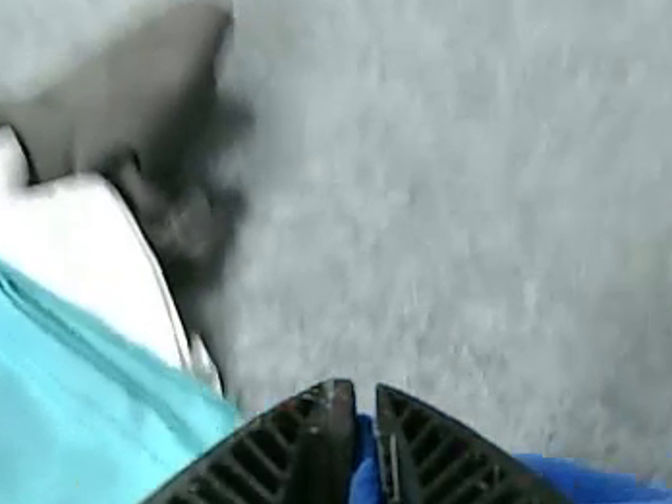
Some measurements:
<question>Does point (267,333) lie beyond 700 millimeters of the camera? Format: JSON</question>
<answer>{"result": false}</answer>
<question>Does point (362,120) lie beyond 290 millimeters of the camera? Format: JSON</question>
<answer>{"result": true}</answer>
<question>Does point (669,248) lie beyond 590 millimeters of the camera? Format: JSON</question>
<answer>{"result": false}</answer>
<question>Does point (466,292) lie beyond 200 millimeters of the camera? Format: JSON</question>
<answer>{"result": true}</answer>
<question>Does point (317,485) lie beyond 180 millimeters of the camera? Format: JSON</question>
<answer>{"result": false}</answer>
